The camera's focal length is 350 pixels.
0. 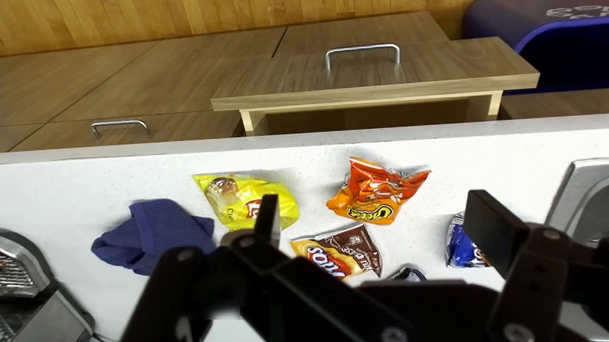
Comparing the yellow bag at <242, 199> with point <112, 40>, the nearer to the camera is the yellow bag at <242, 199>.
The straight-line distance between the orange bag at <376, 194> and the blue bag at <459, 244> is 14.6 cm.
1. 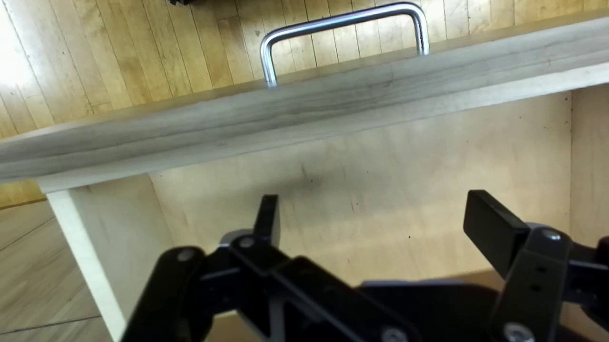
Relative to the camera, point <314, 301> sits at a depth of 8.0 cm.
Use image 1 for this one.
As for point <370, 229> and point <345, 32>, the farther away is point <345, 32>.
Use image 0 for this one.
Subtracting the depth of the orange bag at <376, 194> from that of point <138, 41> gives 82.9 cm.
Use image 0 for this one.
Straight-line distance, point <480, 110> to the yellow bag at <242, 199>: 36.9 cm.
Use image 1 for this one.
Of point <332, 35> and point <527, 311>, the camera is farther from point <332, 35>.
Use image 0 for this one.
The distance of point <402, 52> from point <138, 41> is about 110.3 cm.
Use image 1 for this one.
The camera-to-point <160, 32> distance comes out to 89.9 cm.
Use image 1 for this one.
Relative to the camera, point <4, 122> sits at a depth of 97.2 cm.
